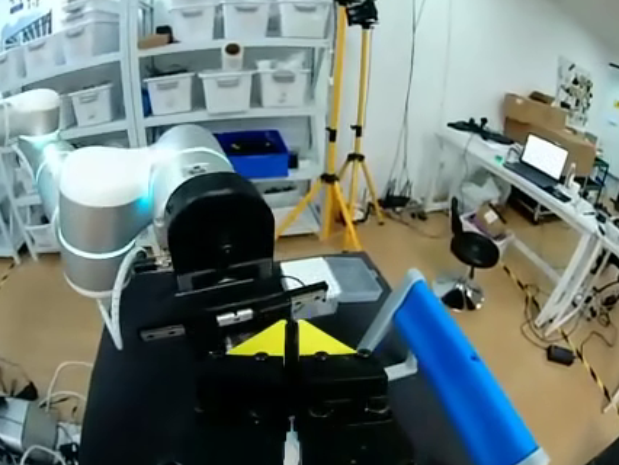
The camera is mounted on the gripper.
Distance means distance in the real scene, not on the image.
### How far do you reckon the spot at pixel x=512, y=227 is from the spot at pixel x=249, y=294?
3.070 meters

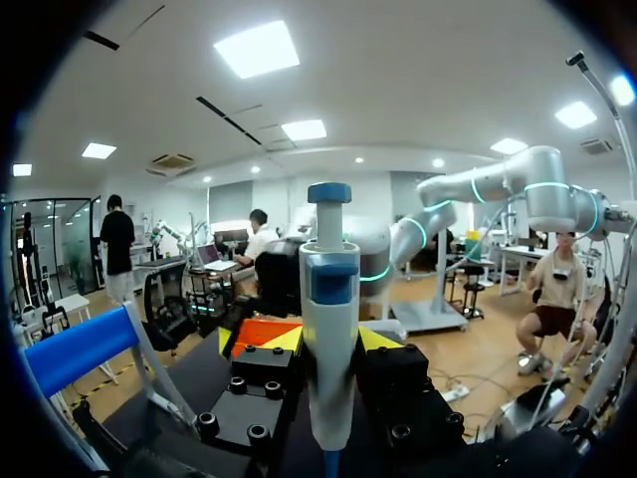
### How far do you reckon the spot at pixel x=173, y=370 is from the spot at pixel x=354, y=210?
5.178 meters

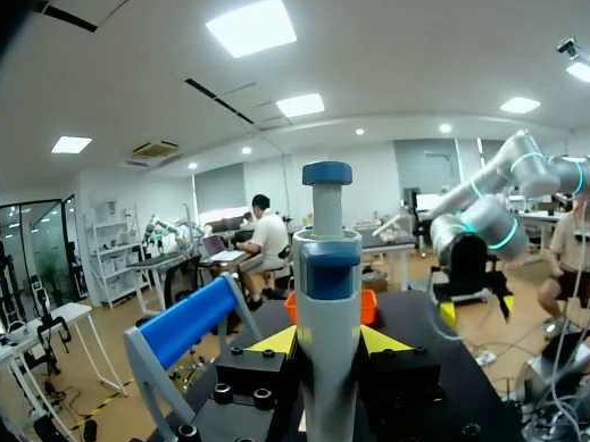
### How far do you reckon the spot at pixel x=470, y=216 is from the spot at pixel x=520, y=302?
2.316 meters

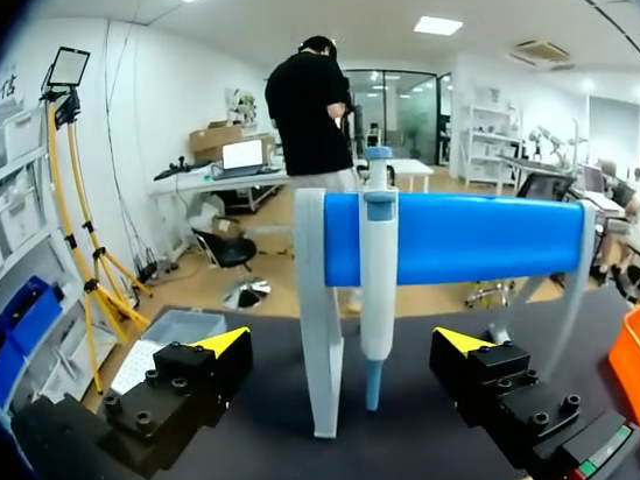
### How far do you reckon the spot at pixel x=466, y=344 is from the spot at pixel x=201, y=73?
3.879 meters

